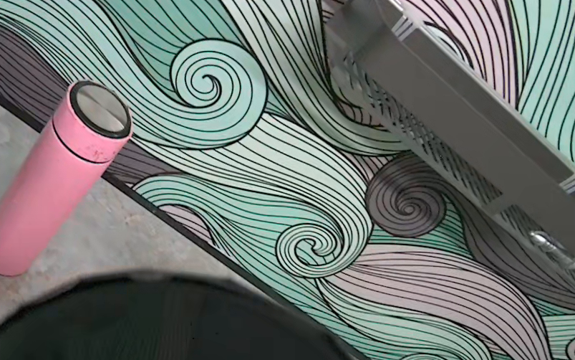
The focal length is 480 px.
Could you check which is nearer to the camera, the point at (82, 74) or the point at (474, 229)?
point at (82, 74)
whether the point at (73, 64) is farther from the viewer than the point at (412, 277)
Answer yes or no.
No.
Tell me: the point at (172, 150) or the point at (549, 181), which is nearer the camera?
point at (549, 181)
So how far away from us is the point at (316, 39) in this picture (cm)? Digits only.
59.9
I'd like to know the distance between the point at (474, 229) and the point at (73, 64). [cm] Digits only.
59.6
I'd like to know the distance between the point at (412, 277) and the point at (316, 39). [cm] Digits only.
39.9
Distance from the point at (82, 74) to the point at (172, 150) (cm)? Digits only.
16.4
